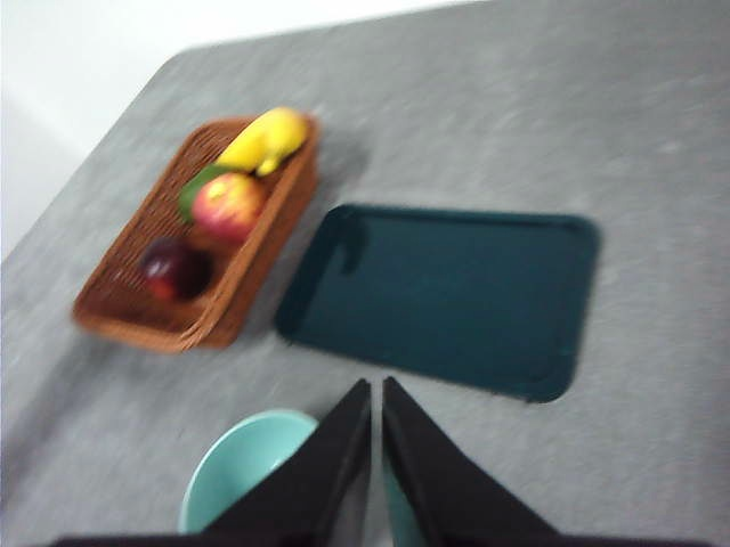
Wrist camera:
Does the dark flat tray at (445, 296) lie on the left-hand or right-hand side of the gripper? Answer in a sentence.
Answer: Relative to the gripper, the dark flat tray is on the right.
Advance the TCP 10 centimeters along its approach direction: would it remain short of the dark flat tray?
Answer: yes
